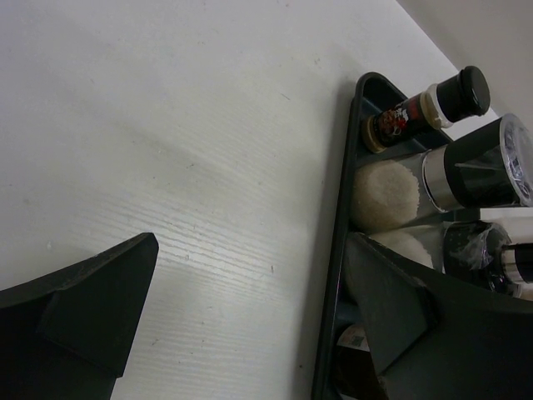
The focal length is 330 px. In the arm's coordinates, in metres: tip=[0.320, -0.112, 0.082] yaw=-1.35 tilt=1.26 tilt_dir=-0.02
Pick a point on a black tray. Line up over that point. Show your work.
Black tray: at (376, 95)
Spot straight below the gripper: (186, 257)
Gap right in the image ≈ 0.195 m
Gap up in the image ≈ 0.188 m
Image right, in the arm's axes = (cos(yaw), sin(yaw)) = (cos(-1.35), sin(-1.35)) = (0.219, -0.976)
Image up, in the arm's axes = (-sin(yaw), cos(yaw)) = (0.976, 0.219)
Move = gap right × image right + gap up × image up = 0.195 × (0.219, -0.976) + 0.188 × (0.976, 0.219) = (0.226, -0.149) m
Target = tip + move = (0.320, -0.112) + (0.226, -0.149) = (0.546, -0.261) m
Distance to move = √(0.226² + (-0.149)²) = 0.271 m
Lined up already (within 0.02 m)? 0.271 ≥ 0.02, so no
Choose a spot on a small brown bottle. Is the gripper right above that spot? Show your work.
Small brown bottle: at (460, 97)
Spot straight below the gripper: (186, 257)
Gap right in the image ≈ 0.177 m
Gap up in the image ≈ 0.129 m
Image right, in the arm's axes = (cos(yaw), sin(yaw)) = (cos(-1.35), sin(-1.35)) = (0.219, -0.976)
Image up, in the arm's axes = (-sin(yaw), cos(yaw)) = (0.976, 0.219)
Move = gap right × image right + gap up × image up = 0.177 × (0.219, -0.976) + 0.129 × (0.976, 0.219) = (0.165, -0.145) m
Target = tip + move = (0.320, -0.112) + (0.165, -0.145) = (0.485, -0.257) m
Distance to move = √(0.165² + (-0.145)²) = 0.220 m
Lined up (within 0.02 m)? 0.220 ≥ 0.02, so no
